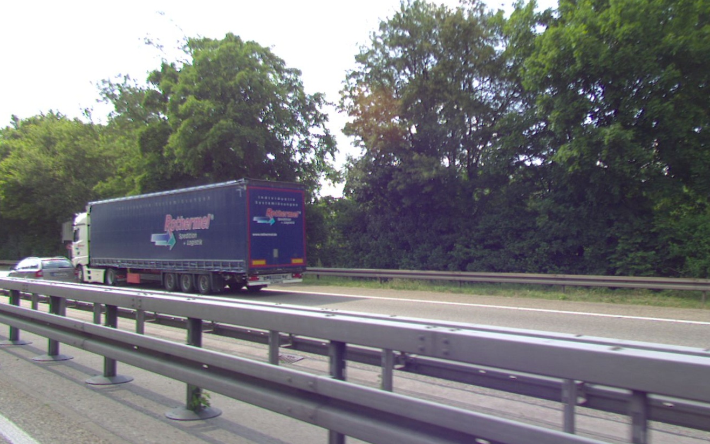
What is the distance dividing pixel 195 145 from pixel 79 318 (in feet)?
56.4

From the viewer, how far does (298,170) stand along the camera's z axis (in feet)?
120

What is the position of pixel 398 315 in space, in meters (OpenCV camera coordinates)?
(1.12, 2.32, 13.60)

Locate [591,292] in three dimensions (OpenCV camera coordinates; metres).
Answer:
(7.35, 2.14, 16.19)

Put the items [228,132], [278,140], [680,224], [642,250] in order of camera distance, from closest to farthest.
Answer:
[680,224] < [642,250] < [228,132] < [278,140]

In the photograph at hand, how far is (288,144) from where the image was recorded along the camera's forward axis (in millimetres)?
37472

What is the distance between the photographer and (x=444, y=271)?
23174mm

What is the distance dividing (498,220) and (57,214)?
1553 inches

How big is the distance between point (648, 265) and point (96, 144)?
47358mm

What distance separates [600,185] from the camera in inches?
694

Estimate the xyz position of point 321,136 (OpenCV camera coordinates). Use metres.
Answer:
(-2.04, -5.21, 34.41)

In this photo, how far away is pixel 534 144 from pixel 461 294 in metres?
6.35

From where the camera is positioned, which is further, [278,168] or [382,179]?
[278,168]

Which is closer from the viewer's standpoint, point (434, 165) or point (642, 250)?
point (642, 250)

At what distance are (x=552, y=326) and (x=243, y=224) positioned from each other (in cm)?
1115

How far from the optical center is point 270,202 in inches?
693

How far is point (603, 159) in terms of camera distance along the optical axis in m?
16.0

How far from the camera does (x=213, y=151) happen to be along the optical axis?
3138cm

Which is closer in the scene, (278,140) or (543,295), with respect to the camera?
(543,295)

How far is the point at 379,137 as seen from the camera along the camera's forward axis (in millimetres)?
23100

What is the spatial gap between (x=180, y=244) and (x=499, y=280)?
1234 centimetres

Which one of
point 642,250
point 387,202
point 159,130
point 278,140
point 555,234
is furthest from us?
point 159,130

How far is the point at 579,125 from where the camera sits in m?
16.8
